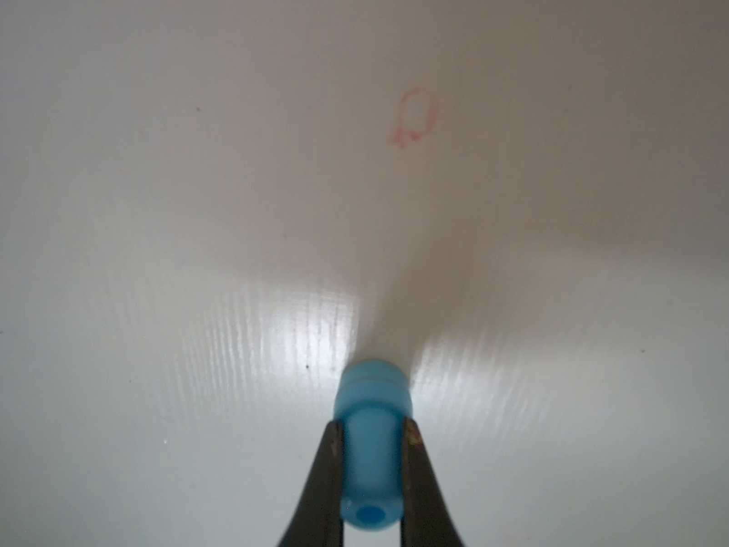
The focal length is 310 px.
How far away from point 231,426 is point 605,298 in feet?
0.454

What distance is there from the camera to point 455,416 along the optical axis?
11.3 cm

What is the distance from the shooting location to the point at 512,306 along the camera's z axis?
0.094m

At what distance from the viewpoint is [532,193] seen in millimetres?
81

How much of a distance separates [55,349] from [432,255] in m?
0.138

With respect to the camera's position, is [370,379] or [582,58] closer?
[582,58]

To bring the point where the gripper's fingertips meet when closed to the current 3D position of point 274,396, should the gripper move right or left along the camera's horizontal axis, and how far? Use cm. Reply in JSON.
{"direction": "left", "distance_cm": 3.7}

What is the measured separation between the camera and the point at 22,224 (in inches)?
3.79

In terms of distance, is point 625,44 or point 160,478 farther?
point 160,478

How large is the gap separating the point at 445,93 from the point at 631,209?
0.058m

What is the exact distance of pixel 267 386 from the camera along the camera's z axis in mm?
114

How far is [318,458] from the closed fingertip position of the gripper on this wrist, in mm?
26

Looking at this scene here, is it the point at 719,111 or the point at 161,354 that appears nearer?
the point at 719,111

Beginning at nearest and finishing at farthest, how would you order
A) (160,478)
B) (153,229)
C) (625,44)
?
1. (625,44)
2. (153,229)
3. (160,478)

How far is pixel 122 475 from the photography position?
0.139 m

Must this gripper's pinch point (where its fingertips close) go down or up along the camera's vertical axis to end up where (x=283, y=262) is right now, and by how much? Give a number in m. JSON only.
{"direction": "up", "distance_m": 0.052}

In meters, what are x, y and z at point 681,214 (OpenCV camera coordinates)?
(0.085, -0.015, 0.080)

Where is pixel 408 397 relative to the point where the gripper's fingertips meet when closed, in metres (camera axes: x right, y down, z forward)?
(0.011, -0.012, 0.002)

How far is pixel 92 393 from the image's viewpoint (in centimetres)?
12.2

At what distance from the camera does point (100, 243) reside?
97 mm

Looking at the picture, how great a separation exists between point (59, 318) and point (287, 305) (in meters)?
0.081

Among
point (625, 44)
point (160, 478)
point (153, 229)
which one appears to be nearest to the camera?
point (625, 44)

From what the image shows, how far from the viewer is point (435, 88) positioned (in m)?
0.074

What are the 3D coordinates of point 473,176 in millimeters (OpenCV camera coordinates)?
(29, -24, 81)

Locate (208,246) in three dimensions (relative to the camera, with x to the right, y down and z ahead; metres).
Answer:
(-0.047, -0.008, 0.095)
